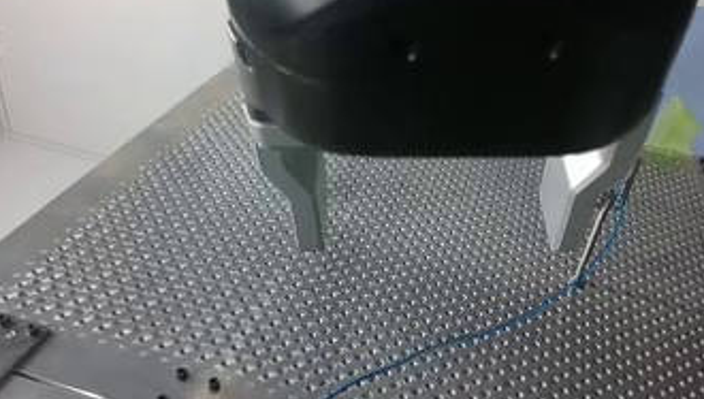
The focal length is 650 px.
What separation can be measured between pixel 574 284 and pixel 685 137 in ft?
1.520

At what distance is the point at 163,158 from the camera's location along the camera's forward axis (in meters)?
0.847

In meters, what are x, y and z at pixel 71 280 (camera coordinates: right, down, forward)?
(-0.273, 0.079, 0.649)

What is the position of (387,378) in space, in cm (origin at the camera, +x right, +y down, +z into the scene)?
(3.2, 16.2, 58.3)

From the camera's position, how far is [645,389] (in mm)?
598

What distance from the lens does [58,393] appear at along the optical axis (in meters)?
0.540

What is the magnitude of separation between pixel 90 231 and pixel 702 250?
28.55 inches

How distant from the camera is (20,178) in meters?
1.976

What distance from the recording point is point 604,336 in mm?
652

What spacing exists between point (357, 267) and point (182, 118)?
389 millimetres

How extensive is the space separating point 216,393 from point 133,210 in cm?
28.4

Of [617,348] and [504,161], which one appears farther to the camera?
[504,161]

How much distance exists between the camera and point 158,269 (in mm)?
675

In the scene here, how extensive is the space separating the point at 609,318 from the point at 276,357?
0.353 m

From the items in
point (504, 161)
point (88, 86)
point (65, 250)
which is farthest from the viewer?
point (88, 86)

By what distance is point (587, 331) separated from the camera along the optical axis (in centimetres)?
65.6

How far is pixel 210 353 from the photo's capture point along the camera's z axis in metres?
0.590

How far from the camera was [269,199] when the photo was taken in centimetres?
79.9

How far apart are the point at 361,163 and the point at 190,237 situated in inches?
10.61

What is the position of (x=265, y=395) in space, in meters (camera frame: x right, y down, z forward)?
(-0.074, 0.168, 0.556)

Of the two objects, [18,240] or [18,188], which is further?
[18,188]

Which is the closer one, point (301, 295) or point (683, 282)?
point (301, 295)

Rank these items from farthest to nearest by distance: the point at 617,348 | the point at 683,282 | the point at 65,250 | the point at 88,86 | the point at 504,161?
the point at 88,86, the point at 504,161, the point at 683,282, the point at 65,250, the point at 617,348
